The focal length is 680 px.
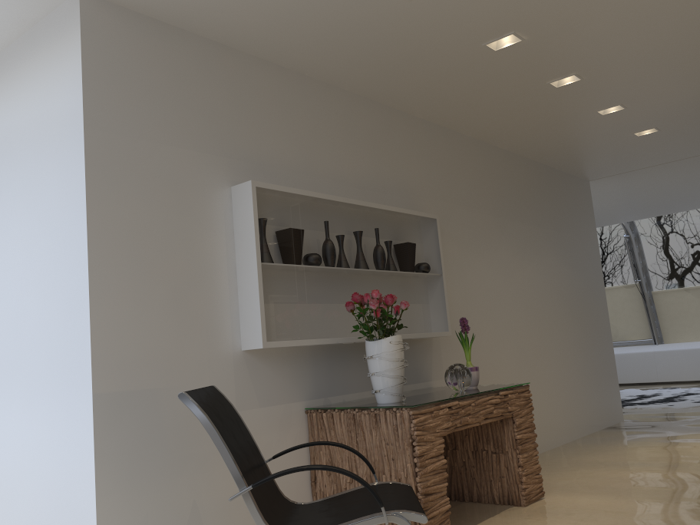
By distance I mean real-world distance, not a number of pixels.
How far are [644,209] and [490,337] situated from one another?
613 centimetres

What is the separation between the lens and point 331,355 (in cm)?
428

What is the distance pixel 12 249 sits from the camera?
359 centimetres

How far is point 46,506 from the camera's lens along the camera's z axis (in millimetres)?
3224

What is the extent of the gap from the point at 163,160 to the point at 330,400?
176 centimetres

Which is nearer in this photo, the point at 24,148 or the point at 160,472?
the point at 160,472

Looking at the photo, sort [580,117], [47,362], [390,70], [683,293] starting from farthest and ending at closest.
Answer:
[683,293]
[580,117]
[390,70]
[47,362]

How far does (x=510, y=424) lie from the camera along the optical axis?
4.41 meters

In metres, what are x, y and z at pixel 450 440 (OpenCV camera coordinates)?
(0.69, 1.22, 4.69)

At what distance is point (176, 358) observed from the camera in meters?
3.38

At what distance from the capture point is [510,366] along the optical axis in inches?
240

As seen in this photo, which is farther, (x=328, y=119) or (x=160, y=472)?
(x=328, y=119)

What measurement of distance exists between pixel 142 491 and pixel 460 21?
3.05 m

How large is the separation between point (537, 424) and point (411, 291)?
2.41m

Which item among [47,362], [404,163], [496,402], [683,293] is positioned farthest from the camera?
[683,293]

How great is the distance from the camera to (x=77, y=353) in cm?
311

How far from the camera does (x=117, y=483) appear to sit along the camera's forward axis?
304cm

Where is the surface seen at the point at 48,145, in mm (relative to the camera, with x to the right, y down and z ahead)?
(-1514, -588, 3391)

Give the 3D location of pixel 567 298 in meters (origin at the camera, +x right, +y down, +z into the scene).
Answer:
(2.33, 0.39, 7.34)

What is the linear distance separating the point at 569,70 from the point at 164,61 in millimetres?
2854

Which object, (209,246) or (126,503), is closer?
(126,503)

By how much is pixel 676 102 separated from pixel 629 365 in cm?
836

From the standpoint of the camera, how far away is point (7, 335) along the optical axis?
3.58 meters
